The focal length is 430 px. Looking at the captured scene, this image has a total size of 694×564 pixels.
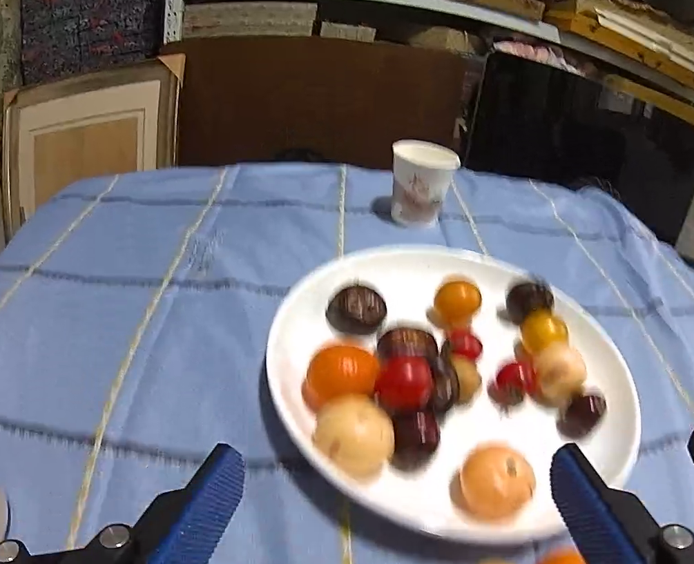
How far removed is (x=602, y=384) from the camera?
268 millimetres

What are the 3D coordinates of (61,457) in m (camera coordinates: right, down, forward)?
(-0.186, 0.101, 0.208)

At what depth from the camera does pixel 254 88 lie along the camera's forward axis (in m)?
1.131

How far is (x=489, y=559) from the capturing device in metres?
0.183

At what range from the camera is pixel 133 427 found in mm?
235

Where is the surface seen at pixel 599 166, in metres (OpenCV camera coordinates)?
(0.827, -0.417, 1.213)

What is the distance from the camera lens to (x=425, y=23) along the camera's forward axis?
1.149m

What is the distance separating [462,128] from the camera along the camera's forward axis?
1.232 metres

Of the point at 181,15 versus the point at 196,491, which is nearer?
the point at 196,491

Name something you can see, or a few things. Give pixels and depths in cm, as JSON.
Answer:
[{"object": "white plate", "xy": [623, 455], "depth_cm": 20.4}]

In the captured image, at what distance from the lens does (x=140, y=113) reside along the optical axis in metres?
1.067

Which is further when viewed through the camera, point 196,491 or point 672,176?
point 672,176

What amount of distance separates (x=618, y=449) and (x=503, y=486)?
0.328 ft

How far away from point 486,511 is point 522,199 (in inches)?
19.84

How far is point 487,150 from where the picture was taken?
1209 mm

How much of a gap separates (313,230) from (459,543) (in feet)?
1.108

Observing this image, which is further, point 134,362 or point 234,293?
point 234,293

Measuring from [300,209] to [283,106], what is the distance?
817 mm
